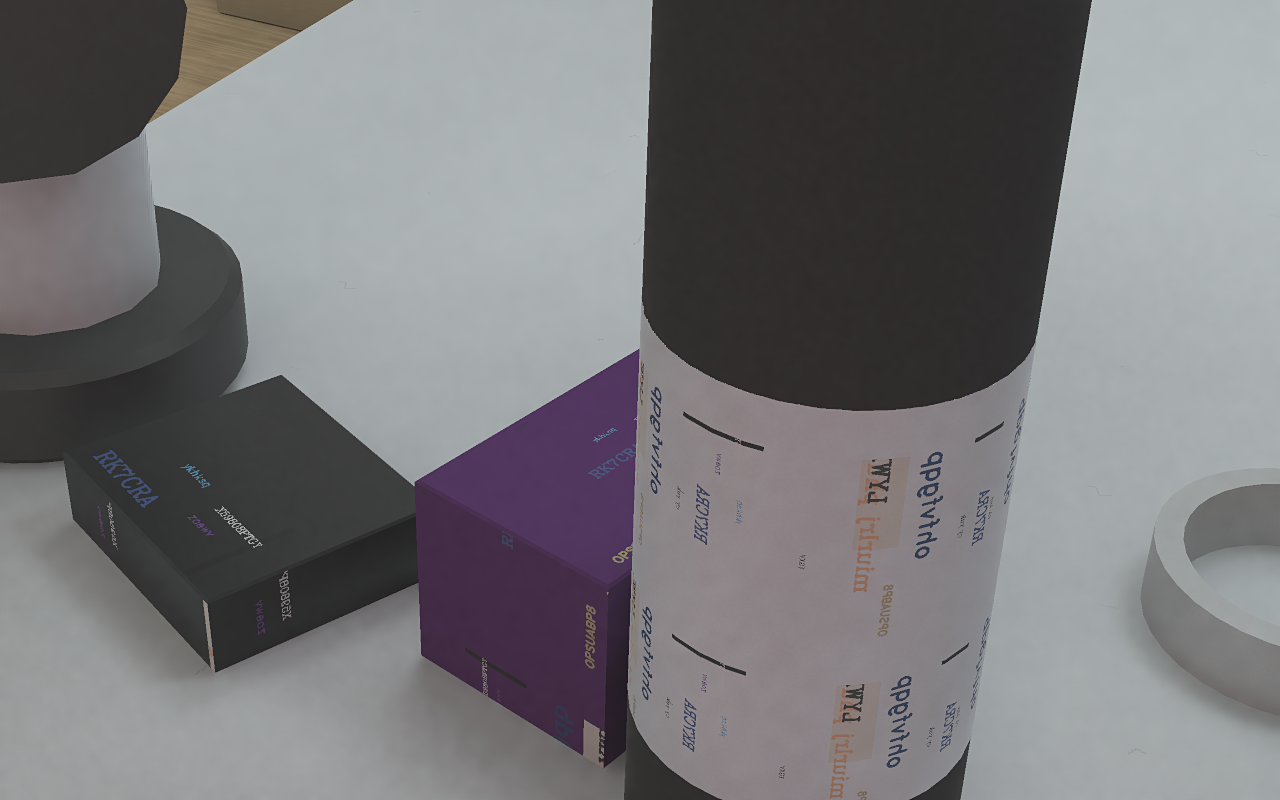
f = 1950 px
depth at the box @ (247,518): 57.4 centimeters
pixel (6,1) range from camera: 56.5 centimeters
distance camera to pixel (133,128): 59.8 centimeters
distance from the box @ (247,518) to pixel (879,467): 23.8 centimeters
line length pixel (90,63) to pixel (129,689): 18.7 centimeters
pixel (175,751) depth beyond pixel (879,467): 12.4 centimeters
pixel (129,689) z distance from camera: 54.9 centimeters
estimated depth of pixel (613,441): 54.9 centimeters
